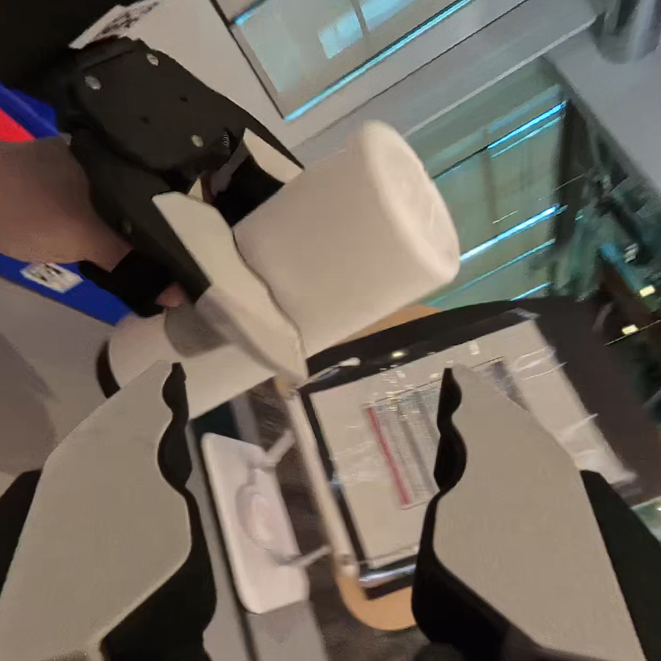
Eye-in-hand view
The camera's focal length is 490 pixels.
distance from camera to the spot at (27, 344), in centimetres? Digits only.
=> 42.7
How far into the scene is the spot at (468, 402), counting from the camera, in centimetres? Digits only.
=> 10.7
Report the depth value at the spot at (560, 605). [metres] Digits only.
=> 0.063
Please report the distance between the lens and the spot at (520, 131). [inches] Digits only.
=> 178.6
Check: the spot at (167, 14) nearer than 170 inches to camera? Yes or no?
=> yes
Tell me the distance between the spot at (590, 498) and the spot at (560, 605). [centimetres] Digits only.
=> 2.4
